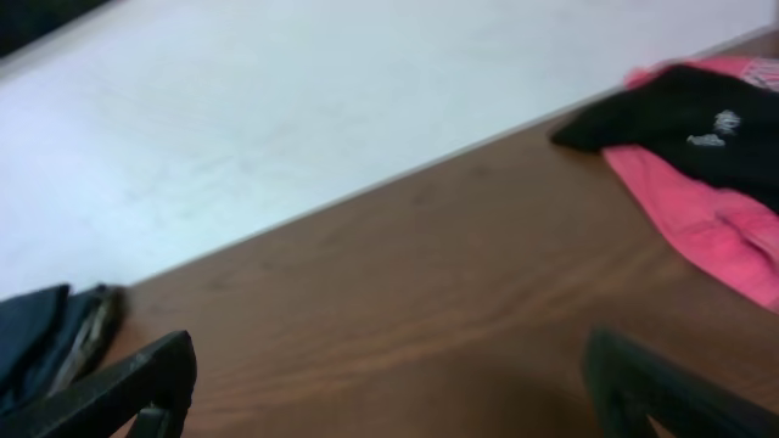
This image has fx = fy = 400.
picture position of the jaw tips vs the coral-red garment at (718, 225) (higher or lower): lower
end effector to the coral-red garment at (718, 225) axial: 21.1cm
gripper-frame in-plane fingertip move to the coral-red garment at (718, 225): 26.4cm to the right; 6.4cm down
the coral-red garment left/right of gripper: right
